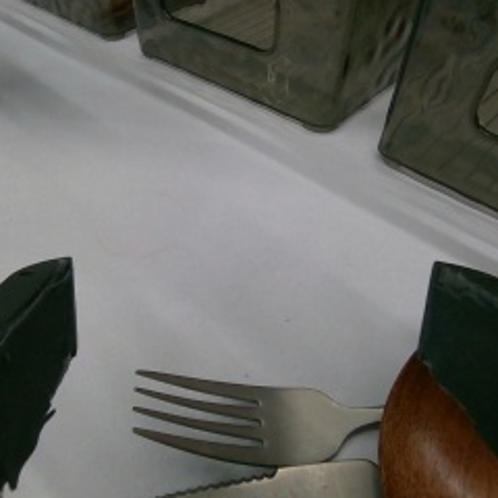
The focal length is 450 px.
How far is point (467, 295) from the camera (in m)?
0.081
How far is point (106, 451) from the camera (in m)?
0.132
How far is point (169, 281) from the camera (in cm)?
17.2
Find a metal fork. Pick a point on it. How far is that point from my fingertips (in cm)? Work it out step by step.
Where the fingertips would meet: at (238, 275), depth ≈ 11.2 cm
Metal fork: at (301, 426), depth ≈ 13.1 cm
Ahead = object depth - fingertip depth = 13.1 - 11.2 = 1.9 cm
Right of the fingertips ≈ 2.0 cm
Down from the fingertips ≈ 4.5 cm
Distance = √(ahead² + right² + down²) = √(1.9² + 2.0² + 4.5²) = 5.3 cm
